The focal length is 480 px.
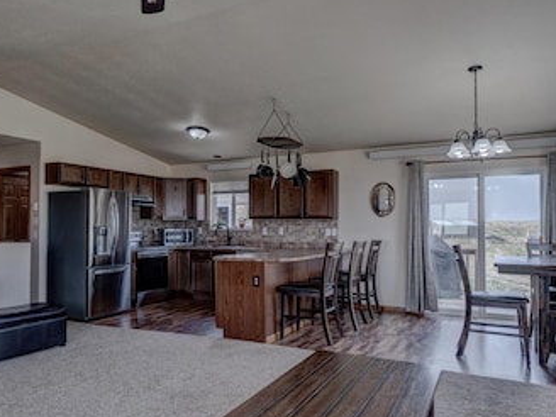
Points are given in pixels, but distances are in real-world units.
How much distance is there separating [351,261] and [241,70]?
2.48 metres

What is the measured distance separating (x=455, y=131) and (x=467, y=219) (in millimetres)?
1297

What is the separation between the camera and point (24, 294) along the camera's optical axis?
5249 mm

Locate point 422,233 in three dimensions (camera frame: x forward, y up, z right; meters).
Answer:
(6.56, -0.33, 1.85)

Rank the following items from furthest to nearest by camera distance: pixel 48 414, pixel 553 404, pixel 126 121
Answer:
pixel 126 121, pixel 553 404, pixel 48 414

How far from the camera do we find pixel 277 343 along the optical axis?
4.81 meters

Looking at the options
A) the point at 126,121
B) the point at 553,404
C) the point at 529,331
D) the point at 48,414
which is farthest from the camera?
the point at 126,121

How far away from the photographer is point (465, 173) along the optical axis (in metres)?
6.65

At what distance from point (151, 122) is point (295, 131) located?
6.16ft

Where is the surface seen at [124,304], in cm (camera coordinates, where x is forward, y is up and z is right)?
(614, -128, -206)

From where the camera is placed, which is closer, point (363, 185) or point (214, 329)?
point (214, 329)

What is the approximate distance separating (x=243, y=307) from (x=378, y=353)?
1359 mm

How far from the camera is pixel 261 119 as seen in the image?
19.4ft

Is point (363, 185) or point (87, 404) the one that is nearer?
point (87, 404)

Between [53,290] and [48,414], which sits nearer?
[48,414]

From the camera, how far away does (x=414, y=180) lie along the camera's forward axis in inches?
262

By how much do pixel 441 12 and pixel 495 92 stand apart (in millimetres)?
1702

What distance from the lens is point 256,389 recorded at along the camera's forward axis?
342cm

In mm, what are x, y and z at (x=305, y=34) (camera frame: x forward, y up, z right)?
(3968, 1406, 202)

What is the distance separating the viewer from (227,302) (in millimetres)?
4965

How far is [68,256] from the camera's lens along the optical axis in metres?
5.59

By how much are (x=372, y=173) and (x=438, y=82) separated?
231 cm

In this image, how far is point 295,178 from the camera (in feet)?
19.2
